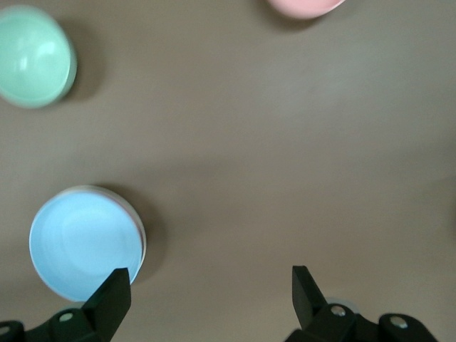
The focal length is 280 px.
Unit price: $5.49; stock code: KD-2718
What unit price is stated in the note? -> The unit price is $5.49.
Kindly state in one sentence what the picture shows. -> The picture shows pastel-coloured round dishes on a smooth brownish-grey surface, with two black gripper fingers visible at the bottom.
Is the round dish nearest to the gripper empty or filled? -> The dish appears to be empty.
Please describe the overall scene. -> Several round dishes in pastel colours, including blue, green and pink, rest on a plain brownish-grey surface. The black fingers of a gripper extend into view from the bottom edge, and the green and pink dishes are partly cut off by the edges of the picture.
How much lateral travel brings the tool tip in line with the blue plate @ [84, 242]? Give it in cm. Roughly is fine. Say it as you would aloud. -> Twenty-four centimetres to the left
